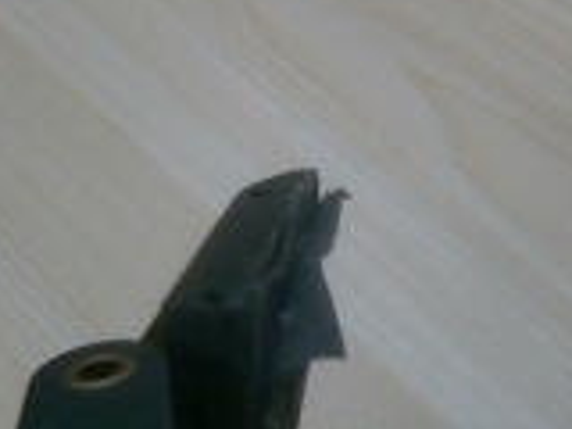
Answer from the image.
Would you say the point at (327, 26) lies more than 40 cm from where the camera is? True or false?
=> false
Is the point at (441, 227) nearer to the camera than the point at (534, 16), or the other way round? Answer in a sentence.
=> For the point at (534, 16) versus the point at (441, 227), closer to the camera is the point at (441, 227).
How much distance lies between the point at (201, 280) and the point at (327, 26), point to point? Answer in a sentence.
=> The distance of the point at (201, 280) from the point at (327, 26) is about 17.7 cm.
Length of the straight line joining the point at (563, 101) and the point at (570, 334)? Answer in a sentence.
=> The point at (563, 101) and the point at (570, 334) are 7.1 cm apart.
Is the point at (445, 176) more distant from the camera than 41 cm? True or false?
=> false
I need to know which is nearer the camera, the point at (570, 334) or the point at (563, 101). Answer in a sentence.
=> Between the point at (570, 334) and the point at (563, 101), the one closer to the camera is the point at (570, 334).
